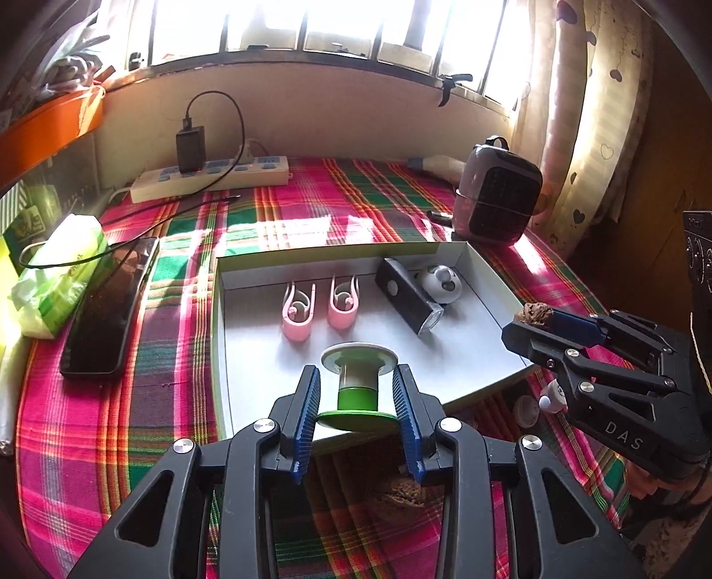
With the surface at (527, 450) set to zero depth, the surface at (161, 286) sits at 14.2 cm.
With the surface at (467, 398) set to zero depth, the surface at (334, 258) sits at 7.7 cm.
With the surface at (146, 336) set to zero depth, the surface at (495, 209) sits at 13.4 cm.
Between the surface at (527, 450) and the surface at (467, 398), the distance is 9.4 cm.
